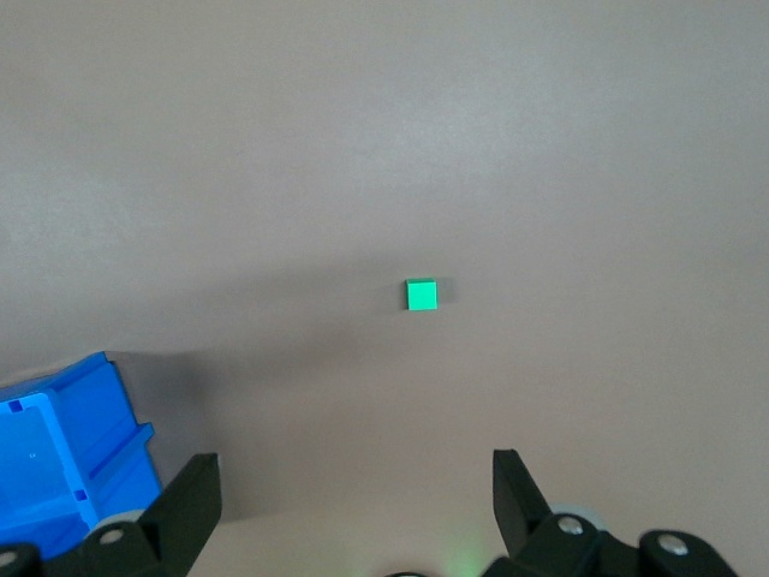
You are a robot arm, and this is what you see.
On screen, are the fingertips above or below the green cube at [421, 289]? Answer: below
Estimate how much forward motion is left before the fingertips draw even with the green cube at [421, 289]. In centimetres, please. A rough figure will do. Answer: ~42 centimetres
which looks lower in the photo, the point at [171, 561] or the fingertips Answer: the point at [171, 561]
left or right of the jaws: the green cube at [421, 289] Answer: right
